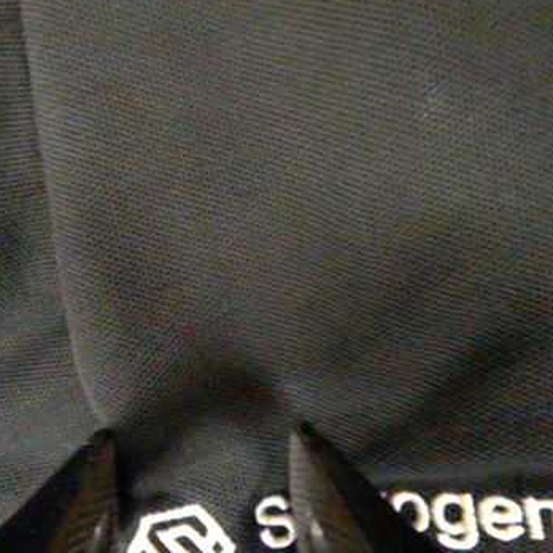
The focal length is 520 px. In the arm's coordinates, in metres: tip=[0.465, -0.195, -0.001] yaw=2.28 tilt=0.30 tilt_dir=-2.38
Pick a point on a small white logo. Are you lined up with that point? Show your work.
Small white logo: at (177, 529)
Going straight down, the gripper lands at: (215, 454)
Error right in the picture ≈ -0.007 m
Error up in the picture ≈ -0.013 m
Picture right, in the arm's axes = (cos(yaw), sin(yaw)) = (cos(2.28), sin(2.28)) = (-0.651, 0.759)
Picture up, in the arm's axes = (-sin(yaw), cos(yaw)) = (-0.759, -0.651)
Move = error right × picture right + error up × picture up = -0.007 × (-0.651, 0.759) + (-0.013) × (-0.759, -0.651) = (0.014, 0.003) m
New position = tip + move = (0.465, -0.195) + (0.014, 0.003) = (0.479, -0.192) m
Length of the move = √(0.014² + 0.003²) = 0.014 m
Lined up (within 0.02 m)? 0.014 < 0.02, so yes
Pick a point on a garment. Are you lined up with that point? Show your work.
Garment: at (183, 213)
Going straight down, the gripper lands at: (215, 454)
Error right in the picture ≈ -0.006 m
Error up in the picture ≈ 0.044 m
Picture right, in the arm's axes = (cos(yaw), sin(yaw)) = (cos(2.28), sin(2.28)) = (-0.651, 0.759)
Picture up, in the arm's axes = (-sin(yaw), cos(yaw)) = (-0.759, -0.651)
Move = error right × picture right + error up × picture up = -0.006 × (-0.651, 0.759) + 0.044 × (-0.759, -0.651) = (-0.029, -0.033) m
New position = tip + move = (0.465, -0.195) + (-0.029, -0.033) = (0.436, -0.228) m
Length of the move = √((-0.029)² + (-0.033)²) = 0.044 m
Lined up (within 0.02 m)? 0.044 ≥ 0.02, so no
